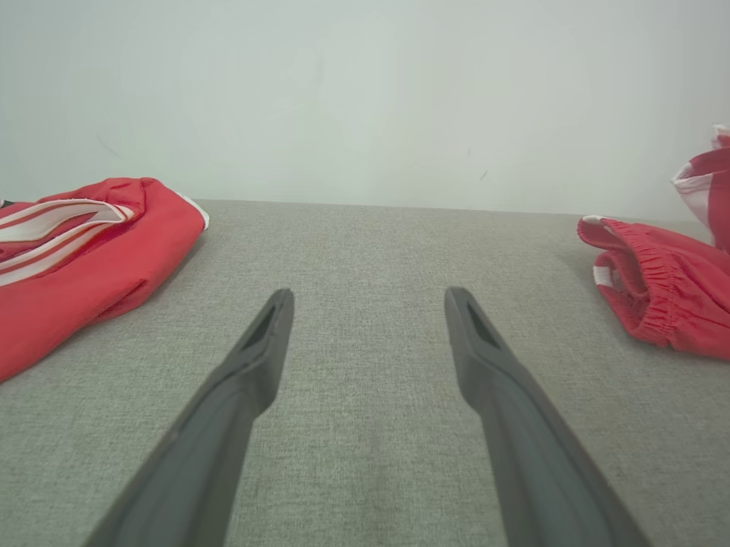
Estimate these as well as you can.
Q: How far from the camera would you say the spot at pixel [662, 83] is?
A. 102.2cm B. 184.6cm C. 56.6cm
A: C
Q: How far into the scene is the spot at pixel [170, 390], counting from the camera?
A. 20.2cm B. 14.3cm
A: A
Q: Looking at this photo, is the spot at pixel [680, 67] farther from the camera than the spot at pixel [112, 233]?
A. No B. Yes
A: B
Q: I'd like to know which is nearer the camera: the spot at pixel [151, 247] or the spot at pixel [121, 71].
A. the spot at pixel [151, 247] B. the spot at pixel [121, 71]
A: A
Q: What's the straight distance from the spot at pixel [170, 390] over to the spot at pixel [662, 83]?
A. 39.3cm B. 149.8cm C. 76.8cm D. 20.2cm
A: C
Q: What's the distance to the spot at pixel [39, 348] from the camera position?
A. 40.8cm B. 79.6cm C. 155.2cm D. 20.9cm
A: D
